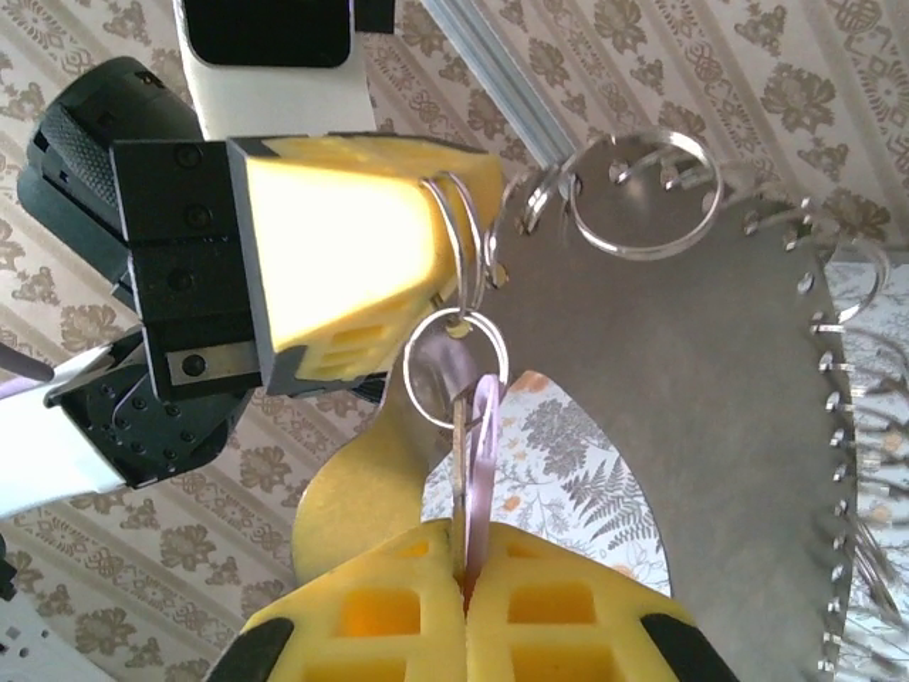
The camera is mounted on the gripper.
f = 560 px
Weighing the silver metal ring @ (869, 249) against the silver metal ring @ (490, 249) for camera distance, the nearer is the silver metal ring @ (490, 249).
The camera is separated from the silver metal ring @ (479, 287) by 8.7 centimeters.
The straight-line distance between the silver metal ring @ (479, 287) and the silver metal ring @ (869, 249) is 59.7 centimeters.
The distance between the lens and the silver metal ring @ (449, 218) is 8.2 centimeters.
